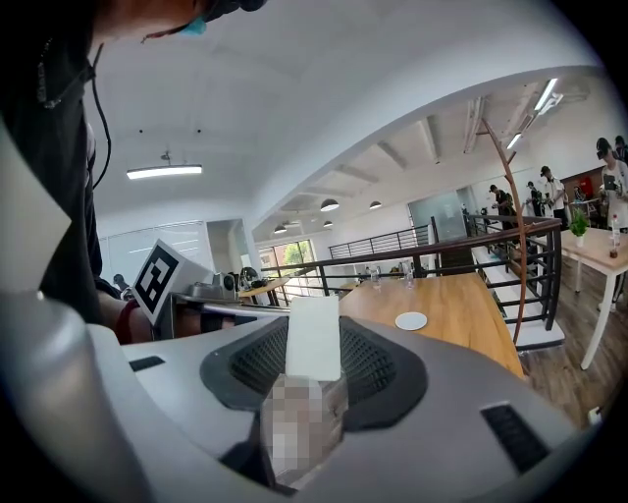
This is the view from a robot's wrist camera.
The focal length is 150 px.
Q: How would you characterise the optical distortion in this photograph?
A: The image shows strong fisheye distortion, with curved lines and dark corners.
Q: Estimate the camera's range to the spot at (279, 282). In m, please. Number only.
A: 2.49
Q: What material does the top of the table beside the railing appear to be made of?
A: The tabletop appears to be made of wood.
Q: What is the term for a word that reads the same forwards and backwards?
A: A palindrome
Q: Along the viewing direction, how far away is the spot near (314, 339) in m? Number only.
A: 0.09
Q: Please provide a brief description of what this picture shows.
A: A wide-angle view from a grey gripper device shows a bright, white-walled room with wooden tables, a dark railing and several people standing in the background.
